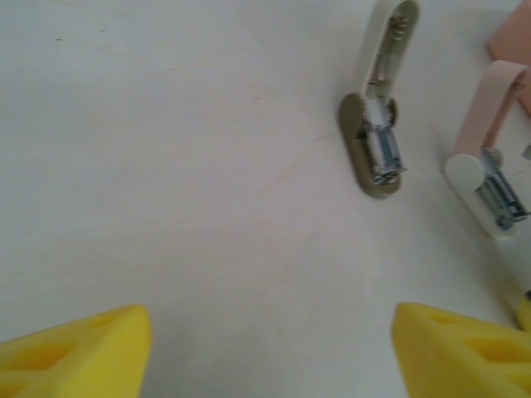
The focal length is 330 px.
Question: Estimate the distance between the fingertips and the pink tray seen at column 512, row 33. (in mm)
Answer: approx. 336 millimetres

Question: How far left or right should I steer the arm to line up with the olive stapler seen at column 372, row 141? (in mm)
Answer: right by 61 millimetres

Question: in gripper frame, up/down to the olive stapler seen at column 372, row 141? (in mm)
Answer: up by 18 millimetres

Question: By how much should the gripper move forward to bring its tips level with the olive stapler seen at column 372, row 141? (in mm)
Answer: approx. 122 millimetres

